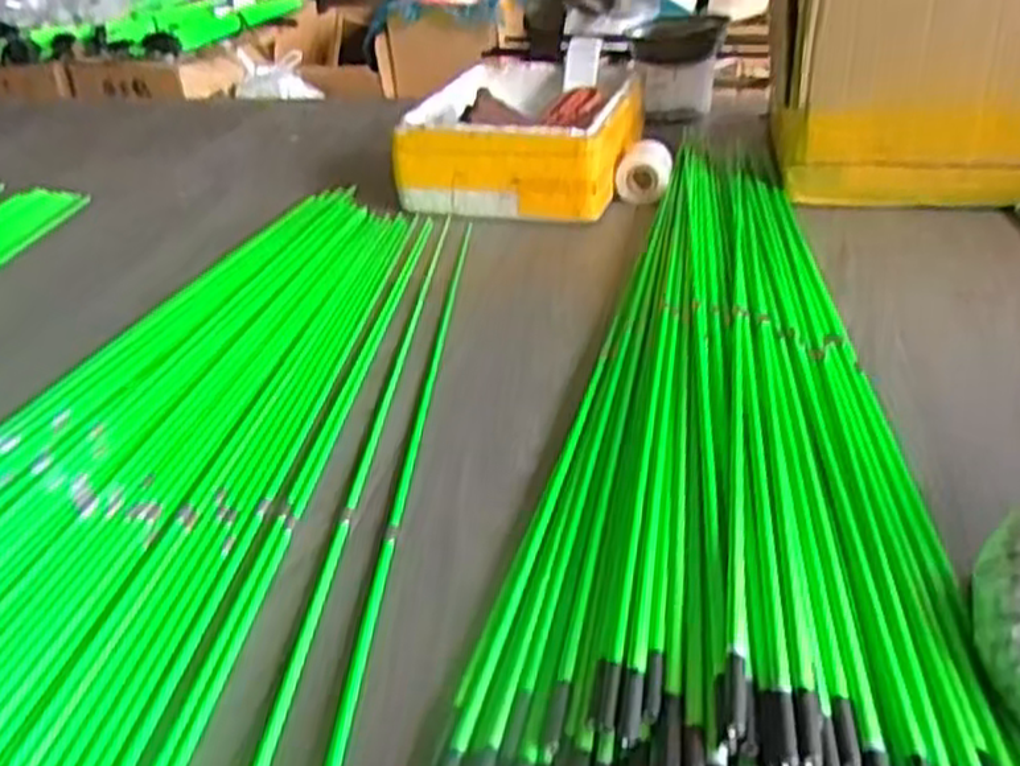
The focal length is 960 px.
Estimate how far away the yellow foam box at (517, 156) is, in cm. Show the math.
Opposite edges: (395, 127), (639, 140)
Physical size ≈ 28.8 cm
Size in the image = √((639 − 395)² + (140 − 127)²) = 244 px
Depth = focal length × physical size / size in the image = 960 × 28.8 / 244 = 113.3 cm
